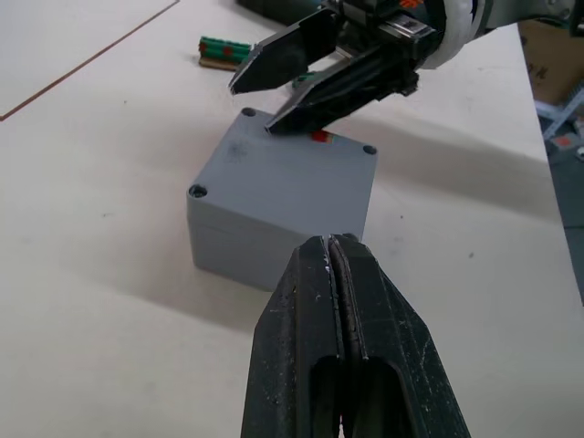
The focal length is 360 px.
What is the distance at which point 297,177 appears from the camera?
6.45 inches

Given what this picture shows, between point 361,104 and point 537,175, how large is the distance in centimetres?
21.5

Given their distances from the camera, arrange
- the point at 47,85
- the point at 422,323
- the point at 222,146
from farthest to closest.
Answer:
the point at 47,85
the point at 222,146
the point at 422,323

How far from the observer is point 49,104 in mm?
244

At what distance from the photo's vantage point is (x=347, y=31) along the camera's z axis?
0.205 metres

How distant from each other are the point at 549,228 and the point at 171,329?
0.898 ft

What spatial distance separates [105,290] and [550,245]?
29.1 centimetres

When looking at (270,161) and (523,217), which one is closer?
(270,161)

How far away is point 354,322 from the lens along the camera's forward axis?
63 millimetres

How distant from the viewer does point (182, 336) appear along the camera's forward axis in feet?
0.561

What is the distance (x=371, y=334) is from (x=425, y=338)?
1.1cm

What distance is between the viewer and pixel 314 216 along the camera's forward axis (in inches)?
5.80

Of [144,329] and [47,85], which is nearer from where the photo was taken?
[144,329]

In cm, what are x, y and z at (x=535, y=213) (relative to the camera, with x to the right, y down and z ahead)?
(18.8, -0.3, 27.5)

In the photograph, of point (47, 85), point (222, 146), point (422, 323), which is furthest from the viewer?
point (47, 85)

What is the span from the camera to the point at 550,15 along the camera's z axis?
0.679 ft

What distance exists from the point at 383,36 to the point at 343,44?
0.131 feet

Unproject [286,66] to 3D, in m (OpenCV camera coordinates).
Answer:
(-0.003, -0.090, 0.213)

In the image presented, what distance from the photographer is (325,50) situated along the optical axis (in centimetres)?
21.8

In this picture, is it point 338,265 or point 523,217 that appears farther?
point 523,217

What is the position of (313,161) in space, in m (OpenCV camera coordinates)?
(0.010, -0.027, 0.172)

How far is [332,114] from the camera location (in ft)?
0.599
